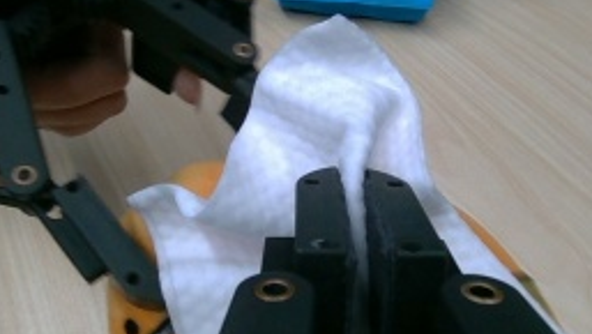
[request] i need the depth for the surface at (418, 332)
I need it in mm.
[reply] around 75mm
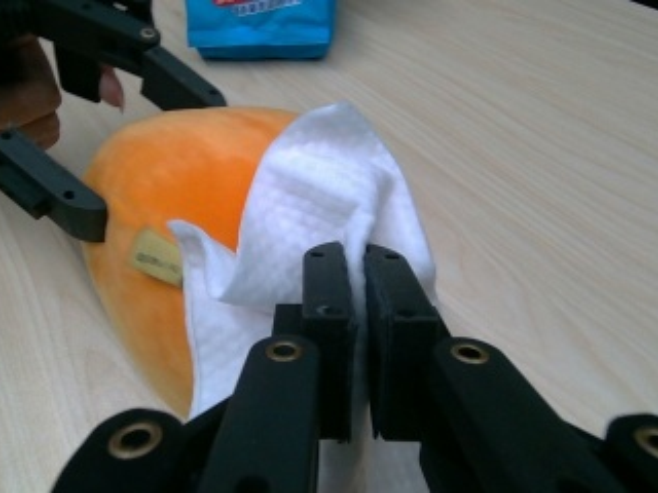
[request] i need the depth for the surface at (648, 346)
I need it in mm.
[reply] around 210mm
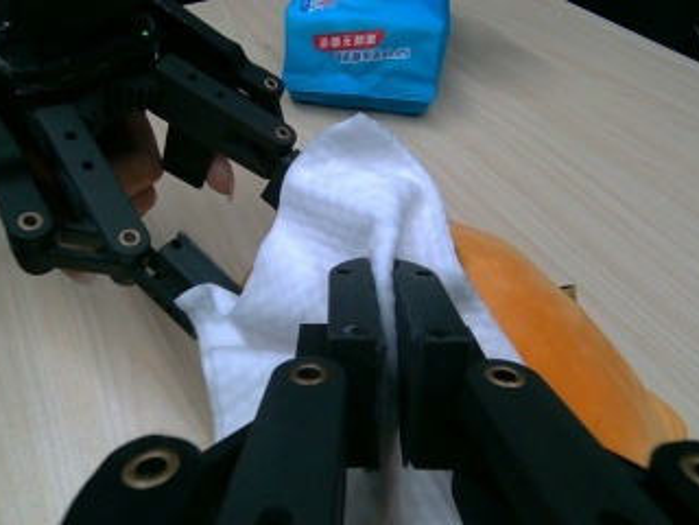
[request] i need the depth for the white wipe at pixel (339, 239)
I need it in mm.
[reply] around 131mm
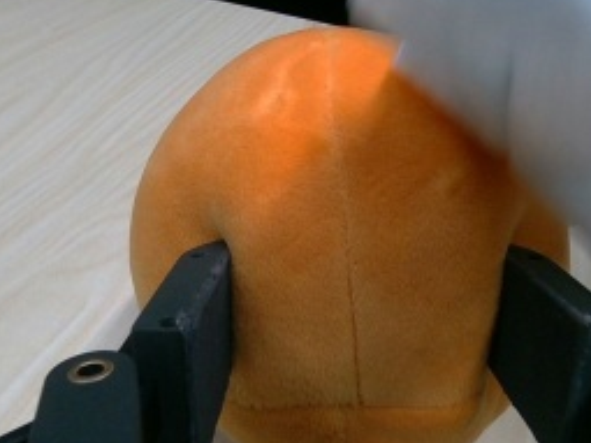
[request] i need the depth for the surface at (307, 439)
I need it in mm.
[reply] around 92mm
